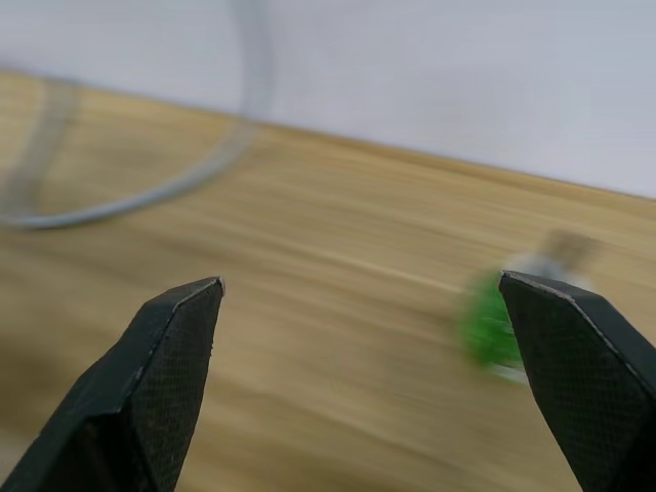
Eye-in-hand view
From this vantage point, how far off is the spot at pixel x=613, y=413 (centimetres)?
Depth: 6.4 centimetres.
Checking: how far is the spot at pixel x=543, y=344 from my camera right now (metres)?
I'd estimate 0.083 metres.
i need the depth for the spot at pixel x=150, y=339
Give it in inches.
About 2.7 inches.
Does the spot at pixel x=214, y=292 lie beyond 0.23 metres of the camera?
no
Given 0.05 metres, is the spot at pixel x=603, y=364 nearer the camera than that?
no
